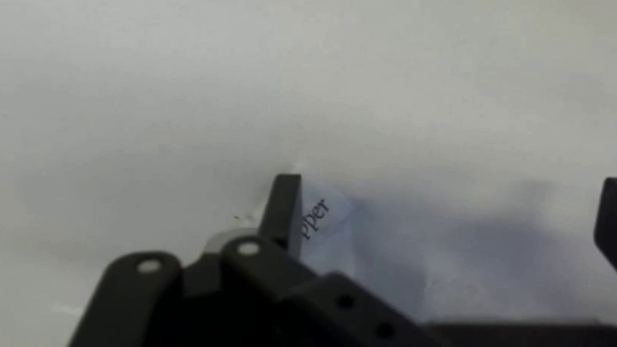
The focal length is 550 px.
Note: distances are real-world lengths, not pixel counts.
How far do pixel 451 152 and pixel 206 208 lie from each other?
0.302 ft

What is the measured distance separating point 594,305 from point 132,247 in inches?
7.01

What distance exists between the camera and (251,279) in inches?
4.24

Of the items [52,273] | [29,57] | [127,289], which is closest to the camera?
[127,289]

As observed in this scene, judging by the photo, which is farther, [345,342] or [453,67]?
[453,67]

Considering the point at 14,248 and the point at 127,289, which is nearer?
the point at 127,289

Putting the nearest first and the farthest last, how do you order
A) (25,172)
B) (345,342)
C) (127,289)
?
(345,342) < (127,289) < (25,172)

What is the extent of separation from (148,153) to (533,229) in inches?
5.52

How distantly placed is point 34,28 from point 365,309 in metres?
0.155

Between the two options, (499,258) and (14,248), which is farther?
(14,248)

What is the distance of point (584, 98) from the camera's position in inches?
6.68

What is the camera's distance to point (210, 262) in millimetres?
121

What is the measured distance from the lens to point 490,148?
0.598 ft

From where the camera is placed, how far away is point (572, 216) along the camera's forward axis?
190mm

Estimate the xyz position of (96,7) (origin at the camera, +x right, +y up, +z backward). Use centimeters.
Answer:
(-6.8, 5.4, -18.0)

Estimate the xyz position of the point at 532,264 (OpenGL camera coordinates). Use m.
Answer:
(0.083, -0.034, -0.201)

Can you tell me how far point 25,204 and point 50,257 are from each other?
0.081ft

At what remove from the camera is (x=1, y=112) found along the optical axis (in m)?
0.203

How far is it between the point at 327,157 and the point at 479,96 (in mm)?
55

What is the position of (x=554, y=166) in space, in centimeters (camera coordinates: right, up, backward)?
(8.3, 0.2, -18.2)

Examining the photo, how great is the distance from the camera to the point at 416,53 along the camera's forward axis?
0.561ft

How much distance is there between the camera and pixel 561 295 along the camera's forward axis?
205mm

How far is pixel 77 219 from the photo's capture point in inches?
8.67
